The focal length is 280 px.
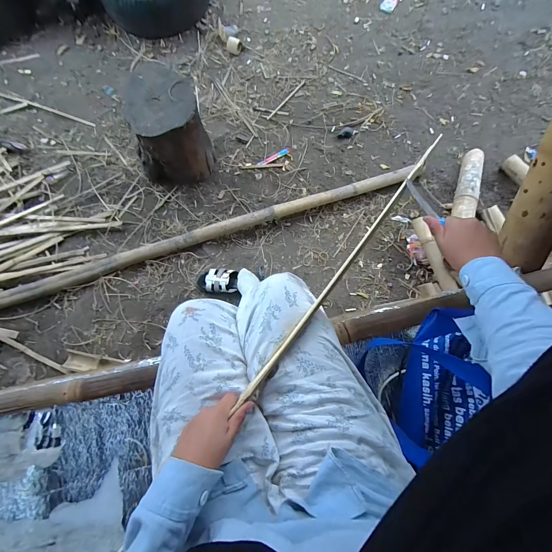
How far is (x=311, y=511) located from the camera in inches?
13.87

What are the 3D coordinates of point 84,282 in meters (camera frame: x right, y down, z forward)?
(-0.774, 0.024, 1.121)

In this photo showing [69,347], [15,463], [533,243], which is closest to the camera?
[533,243]

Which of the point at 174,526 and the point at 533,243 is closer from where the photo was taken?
the point at 174,526

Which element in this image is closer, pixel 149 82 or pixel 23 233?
pixel 149 82

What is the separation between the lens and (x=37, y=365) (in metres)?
1.060

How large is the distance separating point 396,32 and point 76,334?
2.011 m

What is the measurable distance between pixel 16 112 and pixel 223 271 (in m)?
1.363

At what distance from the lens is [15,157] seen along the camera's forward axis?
50.13 inches

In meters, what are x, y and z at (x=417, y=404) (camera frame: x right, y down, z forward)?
(0.236, 0.214, 0.463)

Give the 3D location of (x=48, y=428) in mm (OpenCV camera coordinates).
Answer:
(-434, 291, 529)

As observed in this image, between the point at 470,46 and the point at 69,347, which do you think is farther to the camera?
the point at 470,46

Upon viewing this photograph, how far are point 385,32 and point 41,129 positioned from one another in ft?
5.787

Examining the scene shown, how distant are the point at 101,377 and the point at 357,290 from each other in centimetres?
95.2

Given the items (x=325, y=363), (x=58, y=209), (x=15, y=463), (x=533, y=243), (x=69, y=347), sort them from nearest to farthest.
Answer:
(x=325, y=363)
(x=533, y=243)
(x=15, y=463)
(x=69, y=347)
(x=58, y=209)

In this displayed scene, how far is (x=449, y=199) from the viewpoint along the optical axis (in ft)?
4.033

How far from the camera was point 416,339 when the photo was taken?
1.581 ft

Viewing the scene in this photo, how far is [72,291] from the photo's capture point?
1.117 metres

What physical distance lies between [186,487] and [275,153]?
1294 mm

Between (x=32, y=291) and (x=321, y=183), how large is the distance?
4.223ft

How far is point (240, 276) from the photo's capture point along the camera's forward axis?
3.222 feet

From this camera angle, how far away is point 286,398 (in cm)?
41.5

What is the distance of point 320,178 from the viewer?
1.289m
